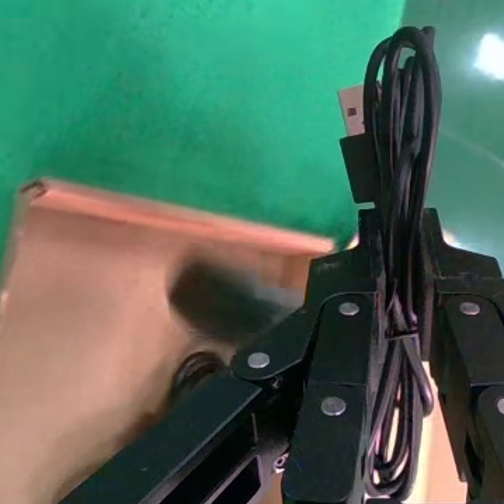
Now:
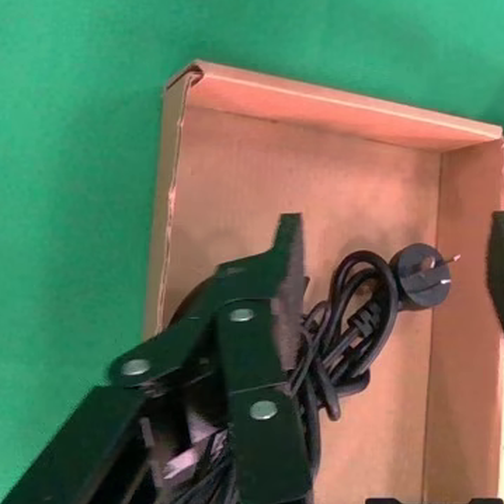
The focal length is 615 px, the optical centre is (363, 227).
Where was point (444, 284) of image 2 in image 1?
hidden
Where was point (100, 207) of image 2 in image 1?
out of view
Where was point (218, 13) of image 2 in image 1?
[71, 131]
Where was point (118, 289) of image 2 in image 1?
out of view
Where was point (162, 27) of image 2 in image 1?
[14, 143]
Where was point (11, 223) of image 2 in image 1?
out of view
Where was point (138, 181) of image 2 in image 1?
out of view
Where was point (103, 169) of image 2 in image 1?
out of view
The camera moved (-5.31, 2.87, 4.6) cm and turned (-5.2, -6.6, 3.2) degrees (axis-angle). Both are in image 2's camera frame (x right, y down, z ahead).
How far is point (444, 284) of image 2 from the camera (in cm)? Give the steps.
In image 1: hidden, so can't triangulate
Depth by eye ≈ 33.7 cm
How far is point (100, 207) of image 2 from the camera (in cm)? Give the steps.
In image 1: out of view, so can't triangulate
Depth by eye ≈ 26.3 cm
